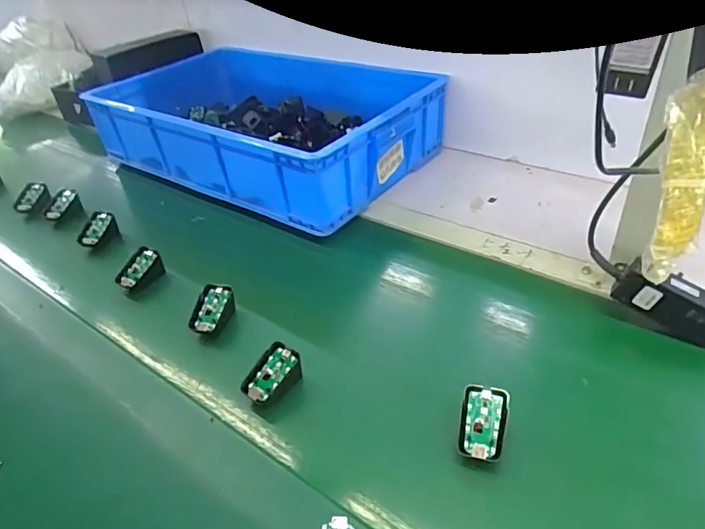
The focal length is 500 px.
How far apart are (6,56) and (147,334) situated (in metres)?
1.489

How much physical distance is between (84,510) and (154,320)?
0.278 meters

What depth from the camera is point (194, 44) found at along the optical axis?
1.256 metres

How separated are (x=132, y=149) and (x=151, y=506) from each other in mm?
773

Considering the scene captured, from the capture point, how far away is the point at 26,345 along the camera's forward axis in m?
0.659

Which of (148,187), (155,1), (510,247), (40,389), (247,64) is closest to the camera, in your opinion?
(40,389)

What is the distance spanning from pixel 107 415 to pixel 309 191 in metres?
0.402

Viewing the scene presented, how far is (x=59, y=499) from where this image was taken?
0.517 metres

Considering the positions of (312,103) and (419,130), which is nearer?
(419,130)

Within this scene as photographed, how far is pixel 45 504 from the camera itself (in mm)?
512

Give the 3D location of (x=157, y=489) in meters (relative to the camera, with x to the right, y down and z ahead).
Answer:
(-0.198, 0.230, 0.508)

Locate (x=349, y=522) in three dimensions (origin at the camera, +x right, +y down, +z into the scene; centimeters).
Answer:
(-0.2, 22.8, 44.1)

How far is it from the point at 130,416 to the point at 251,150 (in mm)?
421

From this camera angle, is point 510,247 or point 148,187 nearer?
point 510,247

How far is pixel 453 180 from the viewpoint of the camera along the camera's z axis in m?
0.905

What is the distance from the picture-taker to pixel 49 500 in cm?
51.6

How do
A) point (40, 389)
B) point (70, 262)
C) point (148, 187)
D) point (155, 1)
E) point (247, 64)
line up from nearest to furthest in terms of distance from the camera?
point (40, 389)
point (70, 262)
point (148, 187)
point (247, 64)
point (155, 1)

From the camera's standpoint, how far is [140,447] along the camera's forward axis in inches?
21.56

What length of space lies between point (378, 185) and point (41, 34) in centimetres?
157.8

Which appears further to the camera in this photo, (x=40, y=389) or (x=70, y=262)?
(x=70, y=262)

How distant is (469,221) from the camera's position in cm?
79.1

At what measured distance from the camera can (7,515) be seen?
0.497 m

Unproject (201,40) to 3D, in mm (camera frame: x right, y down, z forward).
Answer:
(-399, -593, 1320)
